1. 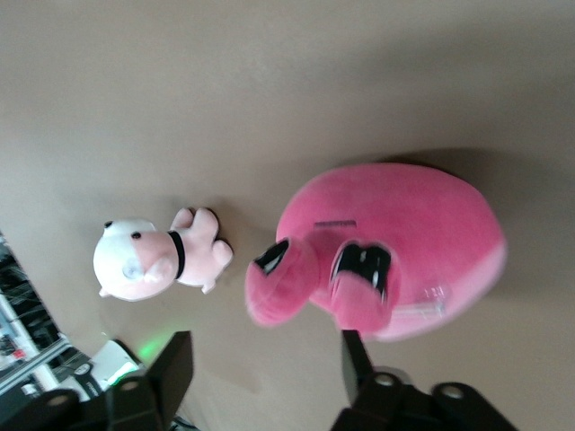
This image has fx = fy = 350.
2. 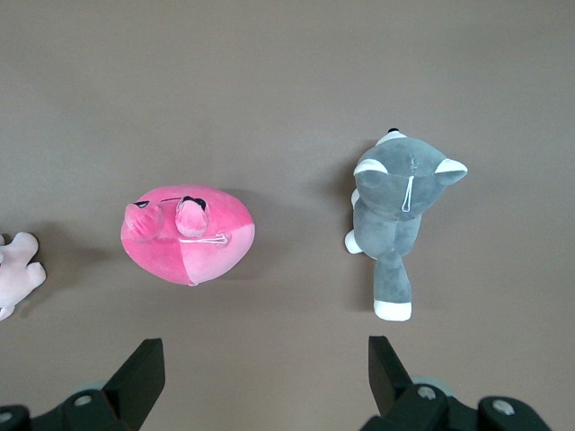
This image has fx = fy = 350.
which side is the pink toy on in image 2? left
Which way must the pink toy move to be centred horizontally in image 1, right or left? left
